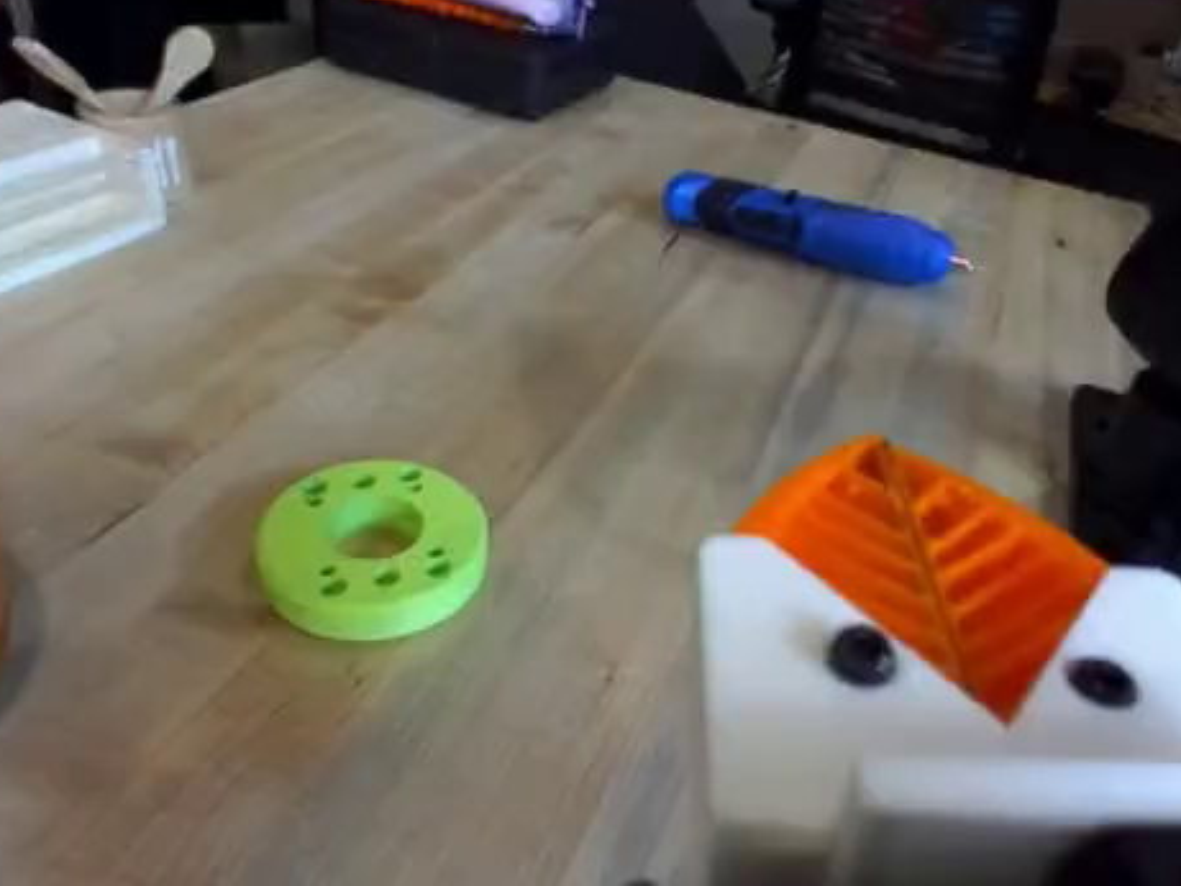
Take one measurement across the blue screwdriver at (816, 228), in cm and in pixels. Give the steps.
Real size ≈ 4.6 cm
Edges: (809, 262), (823, 199)
Apparent size = √((823 - 809)² + (262 - 199)²) = 65 px
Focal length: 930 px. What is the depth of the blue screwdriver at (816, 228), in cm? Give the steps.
Depth = focal length × real size / apparent size = 930 × 4.6 / 65 = 65.8 cm
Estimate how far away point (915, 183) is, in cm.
86.6
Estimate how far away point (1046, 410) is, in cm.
57.3
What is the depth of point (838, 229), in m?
0.671
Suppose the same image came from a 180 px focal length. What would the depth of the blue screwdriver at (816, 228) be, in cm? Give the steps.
Depth = focal length × real size / apparent size = 180 × 4.6 / 65 = 12.7 cm
